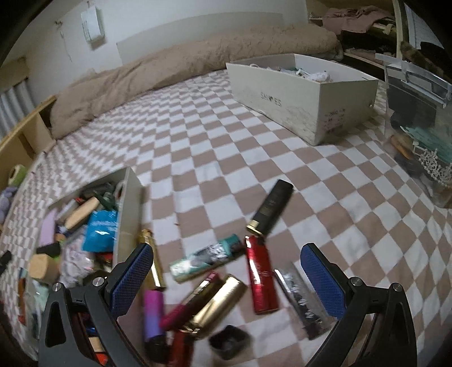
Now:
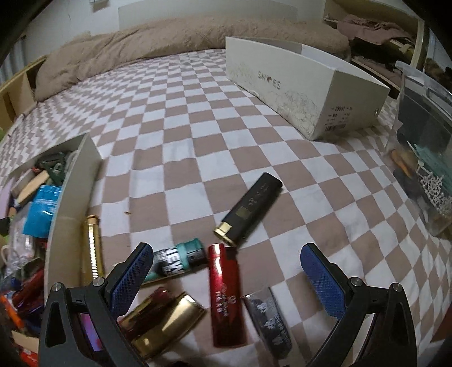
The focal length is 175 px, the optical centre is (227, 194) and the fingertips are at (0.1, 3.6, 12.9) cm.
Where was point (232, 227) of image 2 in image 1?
[259, 222]
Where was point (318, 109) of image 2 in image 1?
[314, 119]
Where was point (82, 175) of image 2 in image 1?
[131, 199]
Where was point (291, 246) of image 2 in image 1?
[305, 232]
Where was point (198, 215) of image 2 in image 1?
[233, 218]
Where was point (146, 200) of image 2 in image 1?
[190, 213]
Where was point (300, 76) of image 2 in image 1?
[295, 92]
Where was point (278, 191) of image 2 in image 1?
[291, 192]
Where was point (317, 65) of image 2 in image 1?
[306, 82]
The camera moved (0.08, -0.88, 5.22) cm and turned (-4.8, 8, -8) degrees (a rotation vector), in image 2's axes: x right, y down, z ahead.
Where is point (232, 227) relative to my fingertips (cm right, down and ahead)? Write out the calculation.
In image 1: (259, 222)
Lens distortion: small
Corrected for the turn = (259, 222) rotated by (4.8, -8, 8) degrees = (231, 209)
Parallax in y = 209 − 227 = -18 px
Pixels from centre = 209 − 194 = 15 px
Depth = (focal length × move down − pixels from centre × move ahead) / parallax = (175 × (-0.88) − 15 × 5.22) / (-18) = (-154 − 78.3) / (-18) = -232.3 / (-18) = 12.9 cm
Right of the camera = (x − centre x) × depth / focal length = (232 − 227) × 12.9 / 175 = 0.4 cm
Down from the camera = (y − centre y) × depth / focal length = (227 − 194) × 12.9 / 175 = 2.4 cm
Offset = (right, down, depth) − fingertips = (0.4, 2.4, 12.9) − (0.1, 3.6, 12.9) = (0.3, -1.2, 0.0) cm
Between the fingers? maybe
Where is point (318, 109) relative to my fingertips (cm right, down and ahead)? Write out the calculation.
In image 1: (314, 119)
Lens distortion: large, but it mostly cancels out here
Corrected for the turn = (314, 119) rotated by (4.8, -8, 8) degrees = (298, 117)
Parallax in x = 298 − 318 = -20 px
Pixels from centre = 298 − 227 = 71 px
Depth = (focal length × move right − pixels from centre × move ahead) / parallax = (175 × 0.08 − 71 × 5.22) / (-20) = (14 − 370.62) / (-20) = -356.62 / (-20) = 17.8 cm
Right of the camera ≈ 11.3 cm
Down from the camera ≈ -10.5 cm
Offset = (right, down, depth) − fingertips = (11.3, -10.5, 17.8) − (0.1, 3.6, 12.9) = (11.2, -14.1, 4.9) cm
Between the fingers? no
